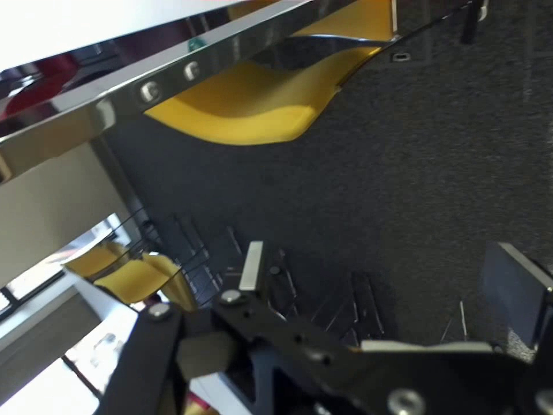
Depth check: is the post near (192, 71) in front of the point at (60, 106) from the camera's point of view? Write 1 for yes and 0 for no. Answer: 0
I need to know: is the yellow chair near (238, 110) nearer the camera than the point at (509, 68) is? Write 1 for yes and 0 for no. Answer: 1
So is the point at (186, 67) further from the camera than 20 cm, would you say? Write 1 for yes and 0 for no. Answer: 1
